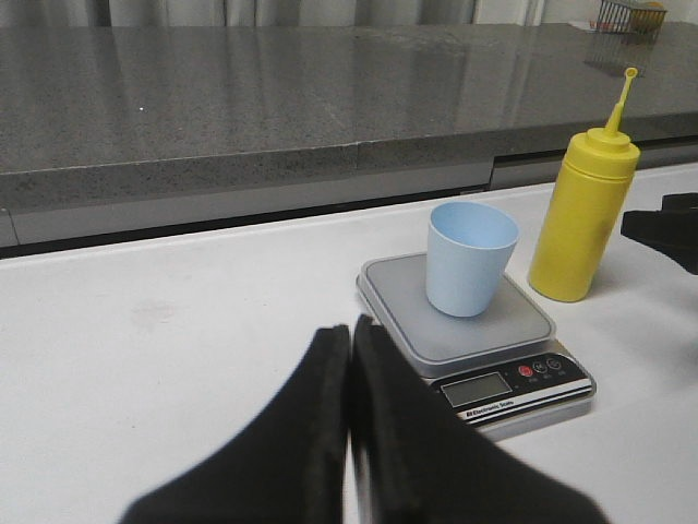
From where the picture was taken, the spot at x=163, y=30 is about 1.031 m away.
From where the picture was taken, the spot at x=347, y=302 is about 0.538 m away.
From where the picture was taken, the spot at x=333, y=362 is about 0.102 m away.
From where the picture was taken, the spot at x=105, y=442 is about 0.389 m away.
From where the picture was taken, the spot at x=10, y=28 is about 0.958 m away.
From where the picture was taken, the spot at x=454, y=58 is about 1.007 m away.
